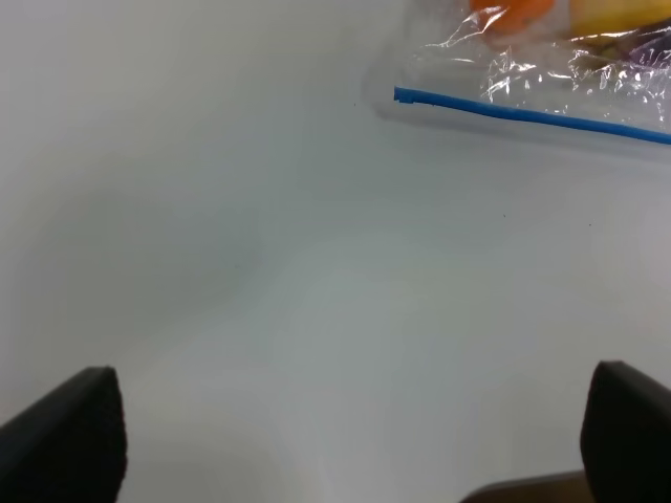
Where in the image do you see the bag, and how far from the camera (in meters)? Answer: 566,73, 0.479 m
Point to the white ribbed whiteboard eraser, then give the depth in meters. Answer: I don't see any white ribbed whiteboard eraser in this image.
